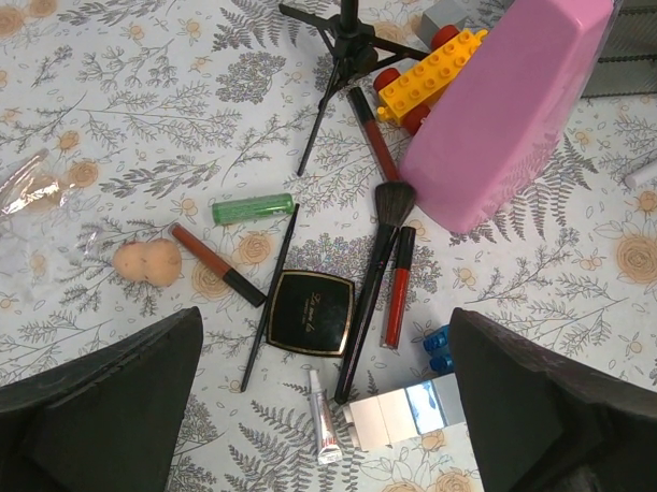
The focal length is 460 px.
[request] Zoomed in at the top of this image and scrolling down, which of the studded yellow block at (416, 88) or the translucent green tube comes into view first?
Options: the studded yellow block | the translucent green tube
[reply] the studded yellow block
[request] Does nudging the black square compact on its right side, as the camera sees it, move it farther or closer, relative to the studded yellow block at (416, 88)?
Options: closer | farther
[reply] farther
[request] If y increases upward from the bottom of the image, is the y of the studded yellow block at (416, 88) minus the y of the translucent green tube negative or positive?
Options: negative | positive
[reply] positive
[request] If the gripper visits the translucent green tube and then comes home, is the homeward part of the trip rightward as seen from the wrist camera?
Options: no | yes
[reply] yes
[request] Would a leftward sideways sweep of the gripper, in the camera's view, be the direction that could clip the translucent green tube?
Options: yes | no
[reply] yes
